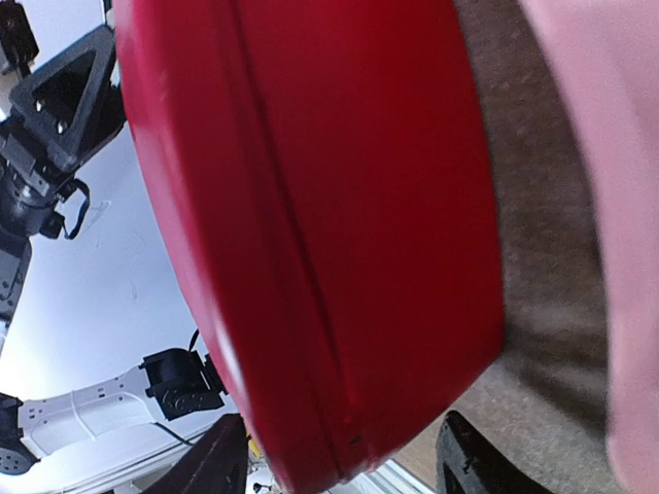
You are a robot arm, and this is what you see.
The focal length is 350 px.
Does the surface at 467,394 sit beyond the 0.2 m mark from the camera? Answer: No
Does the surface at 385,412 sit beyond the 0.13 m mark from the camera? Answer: No
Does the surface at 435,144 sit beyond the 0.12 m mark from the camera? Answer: No
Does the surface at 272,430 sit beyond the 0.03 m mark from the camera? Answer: Yes
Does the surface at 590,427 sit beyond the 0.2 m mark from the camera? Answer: No
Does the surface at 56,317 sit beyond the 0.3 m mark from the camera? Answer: Yes
